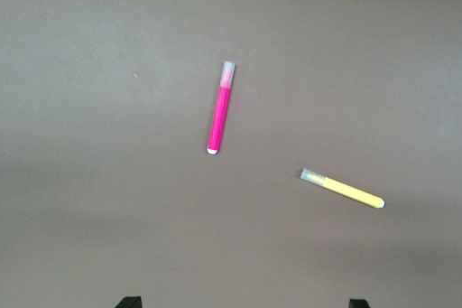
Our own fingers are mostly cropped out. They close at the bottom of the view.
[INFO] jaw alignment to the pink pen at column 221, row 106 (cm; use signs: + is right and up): (-6.0, +12.6)
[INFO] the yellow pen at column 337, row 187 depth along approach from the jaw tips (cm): 36.6
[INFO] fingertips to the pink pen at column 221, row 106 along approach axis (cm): 36.0
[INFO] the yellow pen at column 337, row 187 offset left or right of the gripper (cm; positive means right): +11.2
